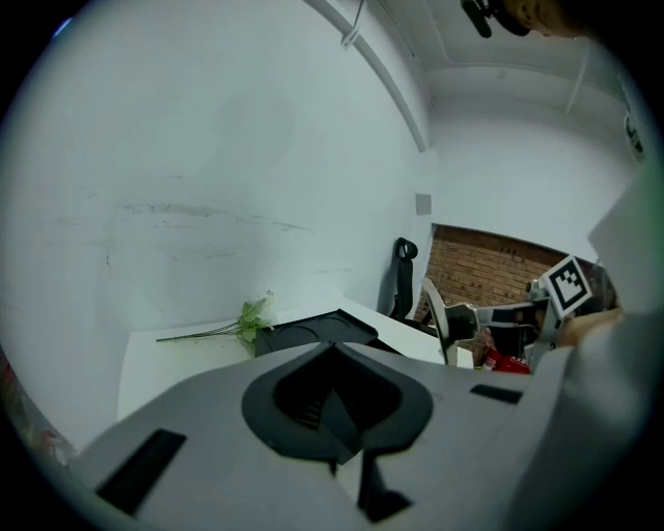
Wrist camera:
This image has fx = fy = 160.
From where the picture was taken, the box at (312,331) is about 13 inches away.
From where the picture was taken, the spot at (307,337) is about 12 inches away.
From where the picture was taken, the spot at (295,272) is about 22 inches away.
From where the picture was taken, the spot at (466,218) is about 48 inches away.
From where the picture was taken, the spot at (236,284) is about 16 inches away.
From where the picture was taken, the spot at (216,159) is about 11 inches away.
